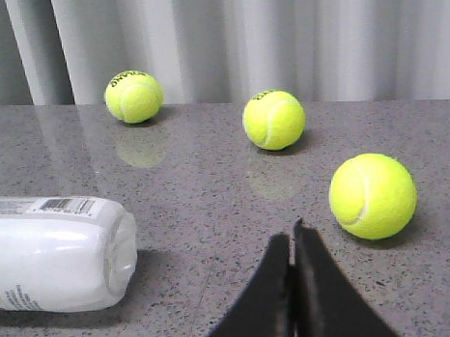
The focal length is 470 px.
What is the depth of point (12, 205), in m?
0.317
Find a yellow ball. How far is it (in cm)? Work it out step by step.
Location: (273, 114)
Opposite edges: (246, 133), (300, 105)
Size in the image = √((300 − 246)² + (133 − 105)²) = 61 px
Real size ≈ 6.7 cm
Depth = focal length × real size ÷ size in the image = 470 × 6.7 ÷ 61 = 51.6 cm
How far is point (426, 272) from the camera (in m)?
0.344
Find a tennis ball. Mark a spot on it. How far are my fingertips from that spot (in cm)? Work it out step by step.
Where the fingertips would meet: pixel (298, 267), depth ≈ 11.7 cm
Tennis ball: pixel (372, 195), depth ≈ 35.0 cm
Forward = object depth − fingertip depth = 35.0 − 11.7 = 23.3 cm
Right of the fingertips ≈ 6.0 cm
Down from the fingertips ≈ 1.1 cm
Total distance = √(forward² + right² + down²) = √(23.3² + 6.0² + 1.1²) = 24.1 cm
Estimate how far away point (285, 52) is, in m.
0.668
